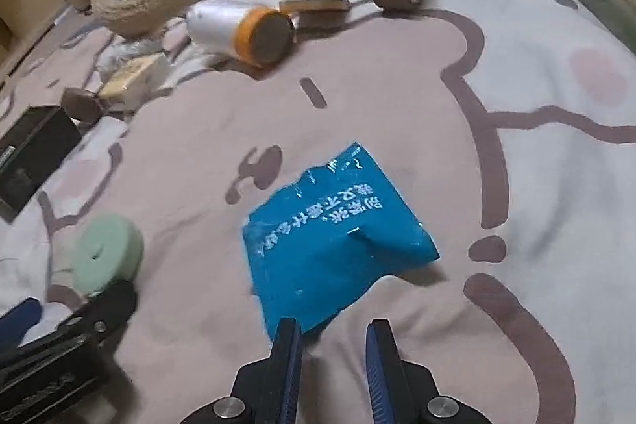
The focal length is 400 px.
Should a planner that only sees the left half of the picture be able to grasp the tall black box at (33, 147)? yes
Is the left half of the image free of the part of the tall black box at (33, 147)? no
